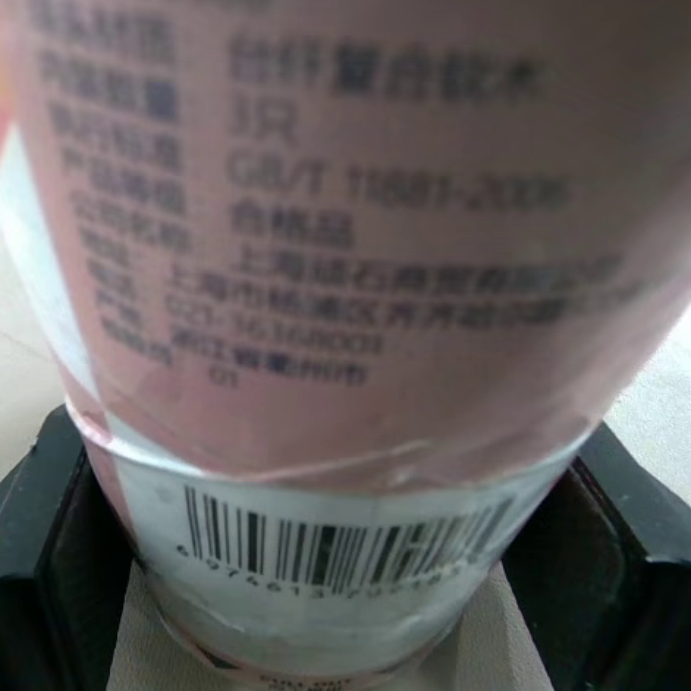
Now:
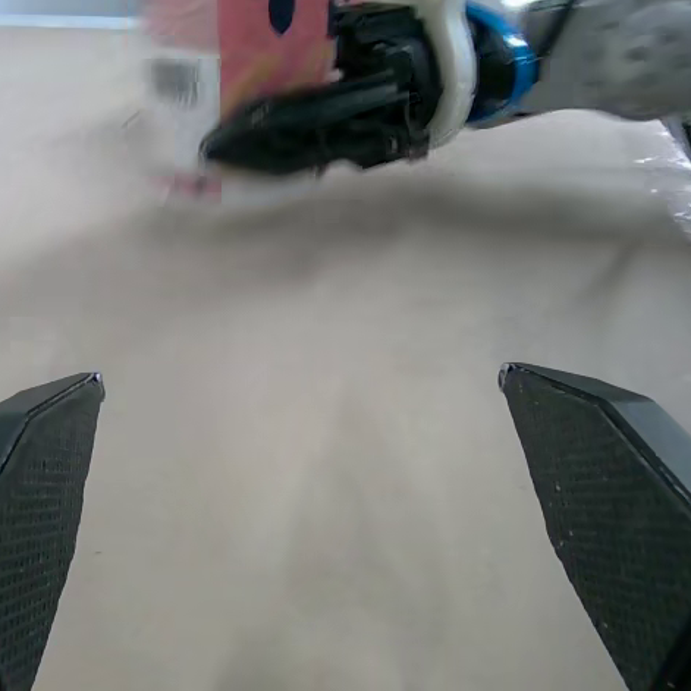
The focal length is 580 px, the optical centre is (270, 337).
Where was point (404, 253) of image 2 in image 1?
hidden
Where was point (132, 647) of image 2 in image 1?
out of view
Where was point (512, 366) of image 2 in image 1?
on the gripper
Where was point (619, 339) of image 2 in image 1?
out of view
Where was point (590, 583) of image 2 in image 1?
on the gripper
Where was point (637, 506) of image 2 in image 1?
on the gripper
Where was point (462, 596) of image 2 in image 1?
out of view
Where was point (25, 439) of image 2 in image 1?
on the gripper
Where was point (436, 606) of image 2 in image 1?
out of view
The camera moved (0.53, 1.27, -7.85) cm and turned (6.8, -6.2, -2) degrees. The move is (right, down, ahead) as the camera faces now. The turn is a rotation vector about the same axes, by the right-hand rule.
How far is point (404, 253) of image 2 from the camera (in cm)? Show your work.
Same point in image 1: hidden, so can't triangulate
Depth by eye ~ 24.6 cm
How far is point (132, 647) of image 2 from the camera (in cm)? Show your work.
Same point in image 1: out of view, so can't triangulate
Depth by eye ~ 11.2 cm
